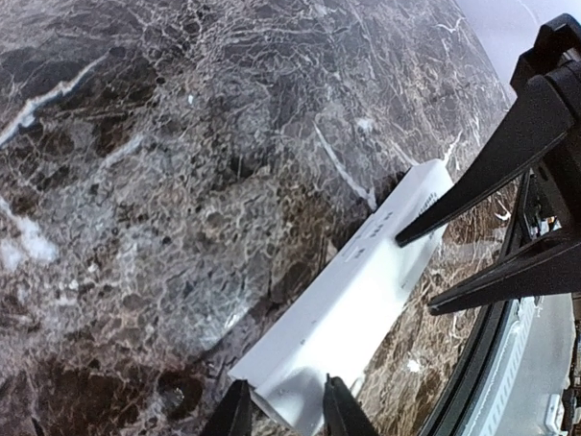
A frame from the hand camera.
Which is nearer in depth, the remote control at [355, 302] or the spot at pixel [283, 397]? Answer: The spot at pixel [283, 397] is closest.
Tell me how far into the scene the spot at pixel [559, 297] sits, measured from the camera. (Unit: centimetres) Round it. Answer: Estimated at 45 centimetres.
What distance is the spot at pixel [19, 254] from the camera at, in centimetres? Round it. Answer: Close to 7 centimetres.
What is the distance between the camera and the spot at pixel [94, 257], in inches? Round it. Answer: 3 inches, roughly.
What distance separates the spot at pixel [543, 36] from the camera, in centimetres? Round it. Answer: 8 centimetres, roughly.
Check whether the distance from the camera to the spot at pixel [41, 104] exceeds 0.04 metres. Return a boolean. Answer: true
